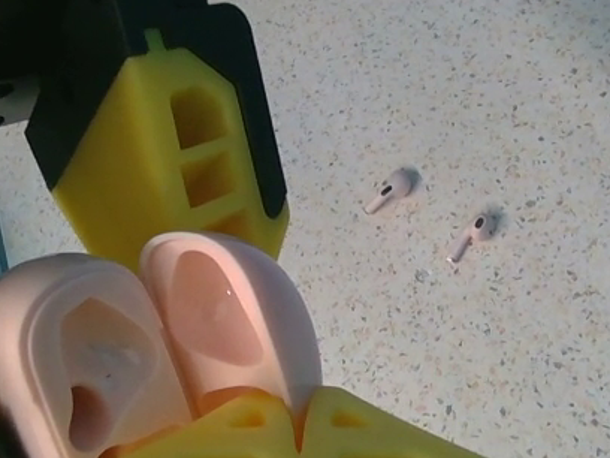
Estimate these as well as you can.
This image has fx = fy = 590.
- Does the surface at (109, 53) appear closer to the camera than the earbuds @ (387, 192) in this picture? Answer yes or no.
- Yes
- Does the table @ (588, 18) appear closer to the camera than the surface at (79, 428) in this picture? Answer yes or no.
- No
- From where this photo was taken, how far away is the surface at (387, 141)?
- I'd say 37.1 centimeters.
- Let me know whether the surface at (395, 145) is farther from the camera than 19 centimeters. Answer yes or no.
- Yes
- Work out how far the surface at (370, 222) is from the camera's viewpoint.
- Approximately 35.9 centimeters.
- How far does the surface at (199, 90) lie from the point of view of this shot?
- 9.9 centimeters or so.
